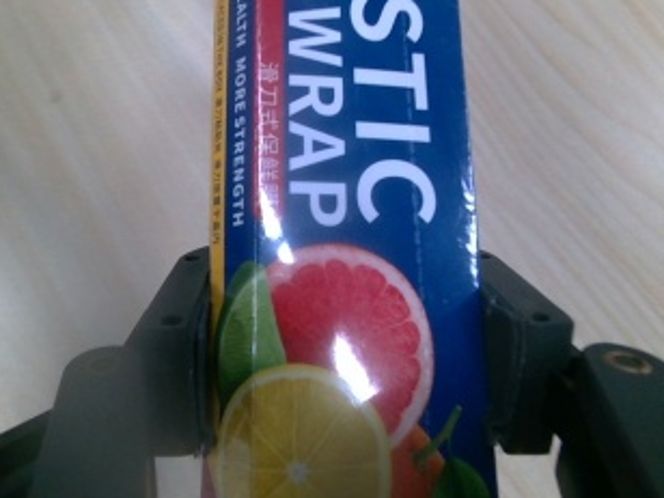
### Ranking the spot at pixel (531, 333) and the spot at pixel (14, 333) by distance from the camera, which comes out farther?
the spot at pixel (14, 333)

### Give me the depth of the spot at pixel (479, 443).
around 71 millimeters

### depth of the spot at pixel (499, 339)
around 73 millimeters

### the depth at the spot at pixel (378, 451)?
around 67 millimeters

